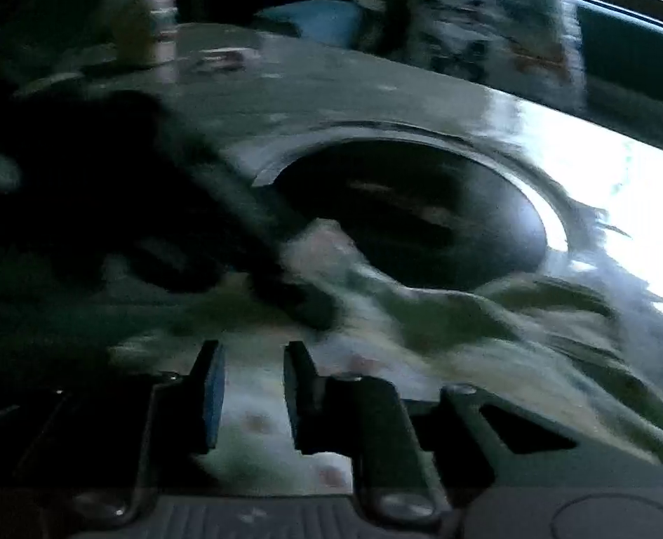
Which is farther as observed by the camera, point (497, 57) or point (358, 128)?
point (497, 57)

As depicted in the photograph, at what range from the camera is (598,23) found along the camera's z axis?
1529mm

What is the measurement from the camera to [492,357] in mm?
245

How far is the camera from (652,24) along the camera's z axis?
144.7 centimetres

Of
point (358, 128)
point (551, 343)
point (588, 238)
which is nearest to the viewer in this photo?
point (551, 343)

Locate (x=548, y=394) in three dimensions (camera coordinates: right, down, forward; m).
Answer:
(0.102, 0.059, 0.225)

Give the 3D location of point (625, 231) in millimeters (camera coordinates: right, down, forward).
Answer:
(254, -27, 396)

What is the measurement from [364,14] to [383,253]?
1636 millimetres

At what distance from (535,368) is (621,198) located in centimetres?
29.4

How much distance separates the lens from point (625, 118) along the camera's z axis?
1.599 m

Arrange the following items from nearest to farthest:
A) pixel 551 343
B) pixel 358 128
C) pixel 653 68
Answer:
pixel 551 343 → pixel 358 128 → pixel 653 68

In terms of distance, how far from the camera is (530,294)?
0.297 metres

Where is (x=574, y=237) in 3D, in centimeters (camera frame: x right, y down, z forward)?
(19.3, -2.2, 38.2)

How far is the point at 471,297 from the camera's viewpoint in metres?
0.274

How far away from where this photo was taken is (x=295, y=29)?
1492 millimetres

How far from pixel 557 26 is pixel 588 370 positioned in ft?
5.339

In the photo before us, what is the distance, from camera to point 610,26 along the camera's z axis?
1507 millimetres

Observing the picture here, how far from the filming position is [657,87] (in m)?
1.497

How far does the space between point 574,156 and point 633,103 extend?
1414 millimetres

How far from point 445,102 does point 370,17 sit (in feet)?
4.434

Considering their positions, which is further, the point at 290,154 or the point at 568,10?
the point at 568,10

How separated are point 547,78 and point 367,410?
169.3 cm
